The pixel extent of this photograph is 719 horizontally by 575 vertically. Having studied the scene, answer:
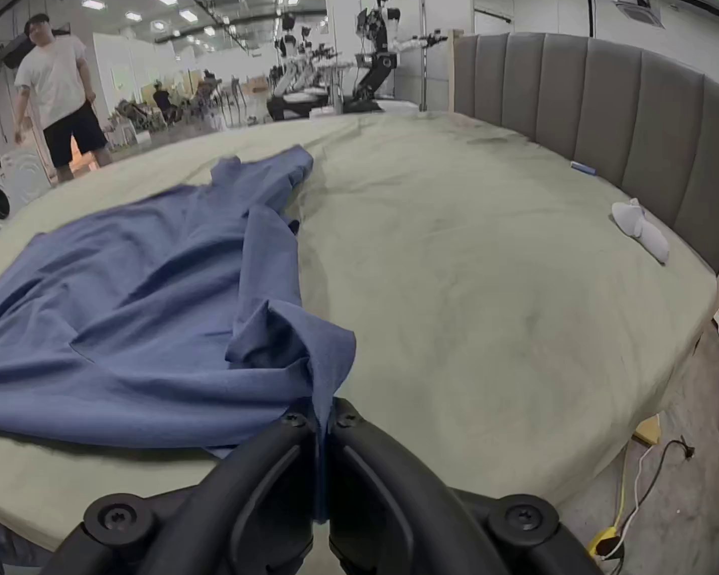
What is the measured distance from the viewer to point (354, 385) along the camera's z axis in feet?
0.532

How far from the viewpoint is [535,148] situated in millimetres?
621

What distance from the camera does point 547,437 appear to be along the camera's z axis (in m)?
0.133

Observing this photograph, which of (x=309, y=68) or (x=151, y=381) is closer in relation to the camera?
(x=151, y=381)

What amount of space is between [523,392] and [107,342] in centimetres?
27.6

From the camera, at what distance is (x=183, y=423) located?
10.9 cm

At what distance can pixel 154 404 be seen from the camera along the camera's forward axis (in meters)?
0.114

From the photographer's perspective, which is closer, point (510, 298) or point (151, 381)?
point (151, 381)

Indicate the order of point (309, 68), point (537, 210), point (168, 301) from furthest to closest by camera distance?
point (309, 68)
point (537, 210)
point (168, 301)

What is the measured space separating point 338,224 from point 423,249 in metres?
0.095

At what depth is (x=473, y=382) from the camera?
16.3 centimetres

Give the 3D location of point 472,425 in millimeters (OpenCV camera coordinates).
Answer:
(66, 76, 143)

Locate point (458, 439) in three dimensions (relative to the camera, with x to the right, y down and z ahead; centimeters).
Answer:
(5.6, 8.2, 13.7)

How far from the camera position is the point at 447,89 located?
2511 millimetres

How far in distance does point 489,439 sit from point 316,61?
4.296 m

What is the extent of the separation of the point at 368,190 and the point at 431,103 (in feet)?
11.122

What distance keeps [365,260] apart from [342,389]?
12.5 cm

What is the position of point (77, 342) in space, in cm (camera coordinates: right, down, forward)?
(-20.0, 4.2, 13.4)

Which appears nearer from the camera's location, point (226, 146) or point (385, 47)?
point (226, 146)

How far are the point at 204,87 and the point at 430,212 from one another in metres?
6.722

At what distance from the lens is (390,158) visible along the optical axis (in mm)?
482

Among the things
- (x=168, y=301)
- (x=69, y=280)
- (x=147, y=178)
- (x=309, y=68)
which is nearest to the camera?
(x=168, y=301)

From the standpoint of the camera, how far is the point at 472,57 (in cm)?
79.8
